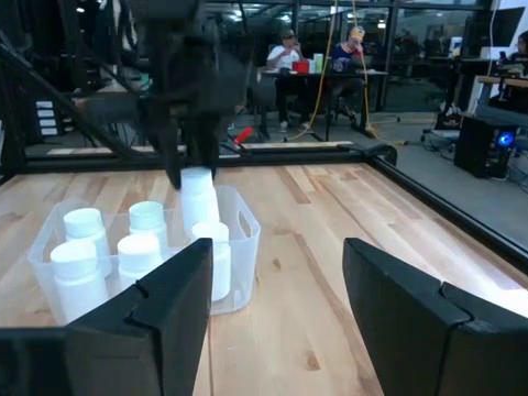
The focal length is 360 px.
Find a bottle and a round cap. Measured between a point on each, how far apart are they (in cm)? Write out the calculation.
Bottle: at (79, 279), depth ≈ 28.3 cm
Round cap: at (81, 220), depth ≈ 29.3 cm
Offset in the image plane ≈ 4.7 cm
Depth offset = 29.3 - 28.3 = 1.0 cm
Total distance = √(offset in the image plane² + depth offset²) = √(4.7² + 1.0²) = 4.8 cm
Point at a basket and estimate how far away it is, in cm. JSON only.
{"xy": [235, 213], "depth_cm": 41.5}
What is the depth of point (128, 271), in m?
0.296
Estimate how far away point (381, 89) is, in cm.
462.6
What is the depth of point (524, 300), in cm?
36.3
